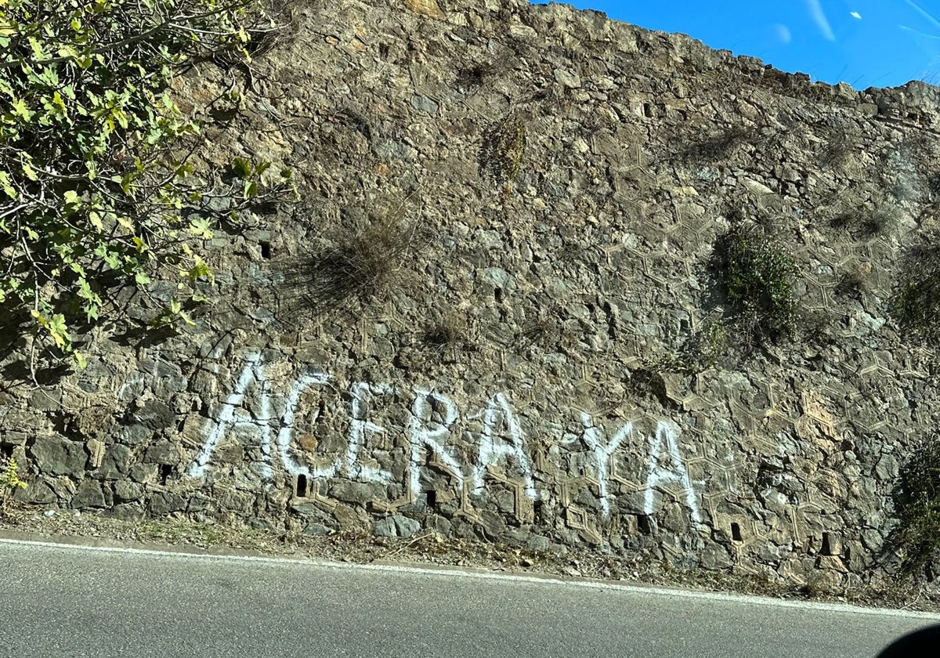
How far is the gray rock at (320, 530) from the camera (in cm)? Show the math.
Endpoints: (304, 529), (334, 530)
True size ~ 23.1 cm
Apparent size = sqrt((334 - 304)**2 + (530 - 529)**2) = 30 px
Focal length ~ 710 px
Depth = focal length * true size / apparent size = 710 * 23.1 / 30 = 546.7 cm
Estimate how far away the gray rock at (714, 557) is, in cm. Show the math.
Endpoints: (700, 561), (732, 561)
True size ~ 29.1 cm
Apparent size = 732 - 700 = 32 px
Depth = focal length * true size / apparent size = 710 * 29.1 / 32 = 645.7 cm
